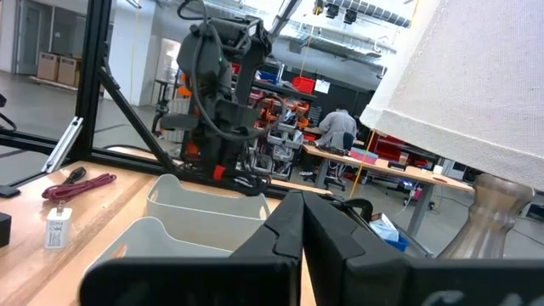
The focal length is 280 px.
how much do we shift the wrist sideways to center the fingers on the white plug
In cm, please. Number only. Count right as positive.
-29.9

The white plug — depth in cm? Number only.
36.6

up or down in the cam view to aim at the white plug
down

